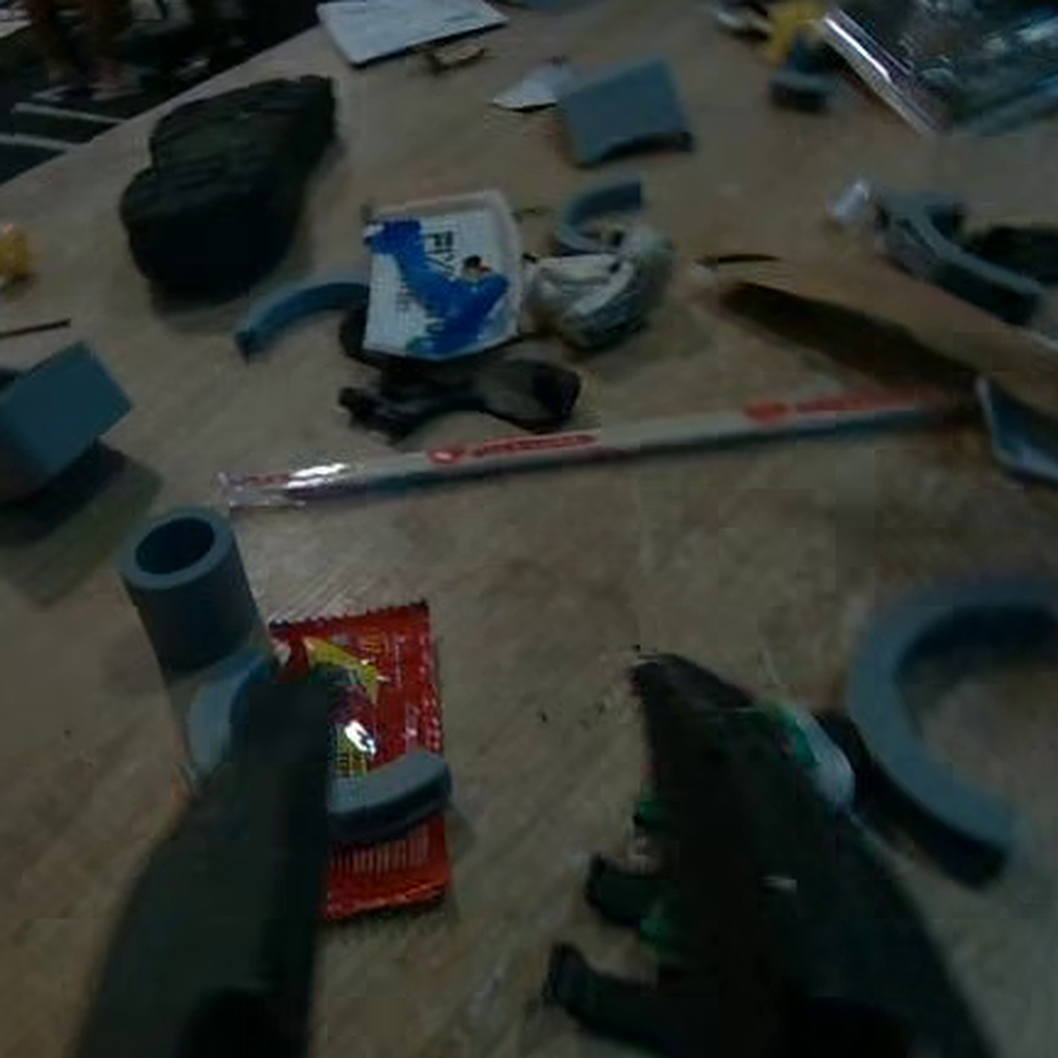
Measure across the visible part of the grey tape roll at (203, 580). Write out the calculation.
True size ≈ 2.6 cm
Edge pixels: (138, 610), (241, 564)
Size in pixels = √((241 - 138)² + (610 - 564)²) = 113 px
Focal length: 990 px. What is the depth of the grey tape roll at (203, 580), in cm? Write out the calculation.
Depth = focal length · true size / size in pixels = 990 · 2.6 / 113 = 22.8 cm
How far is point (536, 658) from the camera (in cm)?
22.2
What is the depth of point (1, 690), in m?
0.251
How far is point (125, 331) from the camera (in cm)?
39.0
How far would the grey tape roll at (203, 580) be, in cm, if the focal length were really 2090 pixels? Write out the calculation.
Depth = focal length · true size / size in pixels = 2090 · 2.6 / 113 = 48.1 cm
